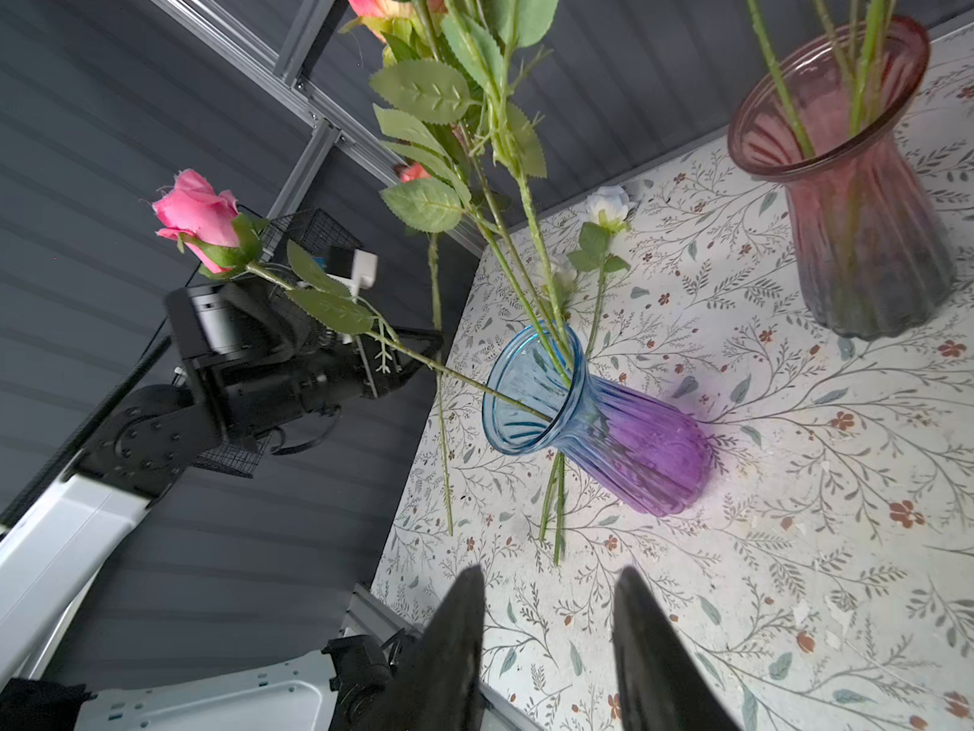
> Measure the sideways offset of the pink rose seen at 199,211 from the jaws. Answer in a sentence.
The horizontal offset in the image from the tool tip to the pink rose seen at 199,211 is 230 mm to the left.
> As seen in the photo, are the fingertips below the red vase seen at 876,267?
Yes.
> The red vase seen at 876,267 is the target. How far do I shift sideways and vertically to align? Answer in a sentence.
The planar move that aligns the end effector with the red vase is 235 mm to the right and 10 mm up.
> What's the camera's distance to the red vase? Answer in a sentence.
The camera sees the red vase at a depth of 288 mm.
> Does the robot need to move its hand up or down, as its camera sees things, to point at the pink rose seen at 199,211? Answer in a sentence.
Pointing the TCP at the pink rose seen at 199,211 means moving it in the image up.
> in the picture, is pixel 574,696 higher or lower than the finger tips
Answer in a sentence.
Pixel 574,696 is lower in the picture.
